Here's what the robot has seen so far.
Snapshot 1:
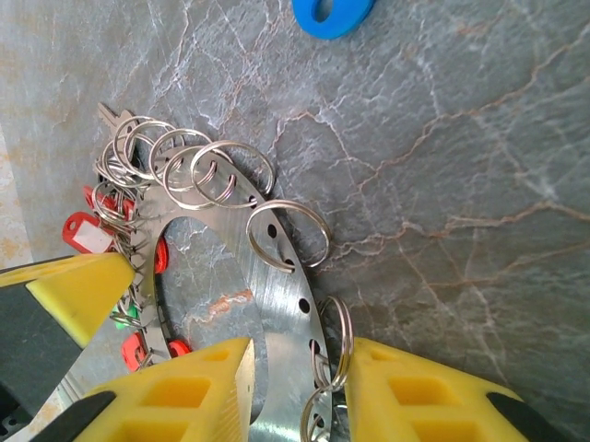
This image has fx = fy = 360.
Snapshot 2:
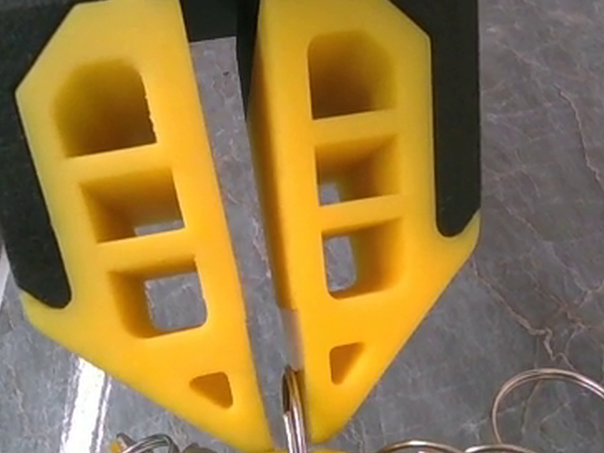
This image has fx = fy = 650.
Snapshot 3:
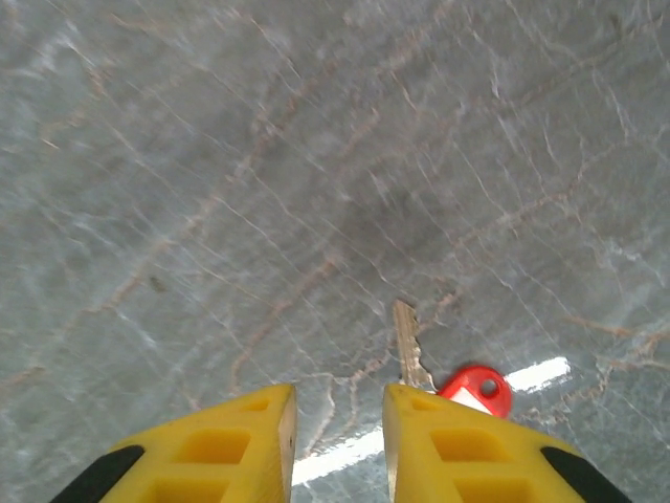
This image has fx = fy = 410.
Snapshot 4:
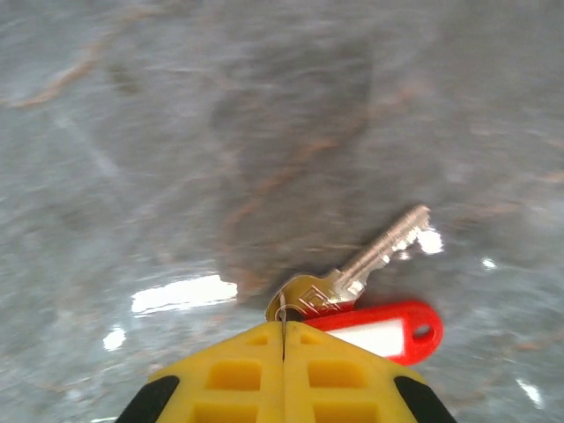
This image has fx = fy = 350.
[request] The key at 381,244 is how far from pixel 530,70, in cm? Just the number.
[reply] 5.4
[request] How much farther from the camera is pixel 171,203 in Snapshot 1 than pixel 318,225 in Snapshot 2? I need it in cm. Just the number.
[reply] 6.8
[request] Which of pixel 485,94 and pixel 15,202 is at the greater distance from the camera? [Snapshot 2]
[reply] pixel 485,94
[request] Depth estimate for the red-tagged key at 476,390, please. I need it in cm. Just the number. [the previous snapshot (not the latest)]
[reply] 14.2
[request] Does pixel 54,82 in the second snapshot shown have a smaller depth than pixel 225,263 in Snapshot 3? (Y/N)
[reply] Y
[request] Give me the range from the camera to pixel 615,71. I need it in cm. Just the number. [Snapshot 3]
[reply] 13.3
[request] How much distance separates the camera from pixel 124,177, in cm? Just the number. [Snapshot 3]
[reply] 16.0
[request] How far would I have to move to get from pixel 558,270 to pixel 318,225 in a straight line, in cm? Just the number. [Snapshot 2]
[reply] 23.7
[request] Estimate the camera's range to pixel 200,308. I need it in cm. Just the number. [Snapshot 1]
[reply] 15.4
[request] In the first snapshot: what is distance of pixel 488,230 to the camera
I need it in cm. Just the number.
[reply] 6.4
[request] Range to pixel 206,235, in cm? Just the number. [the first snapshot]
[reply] 13.8
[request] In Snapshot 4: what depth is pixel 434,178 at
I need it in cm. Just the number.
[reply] 8.8
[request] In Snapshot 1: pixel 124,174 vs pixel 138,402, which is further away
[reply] pixel 124,174
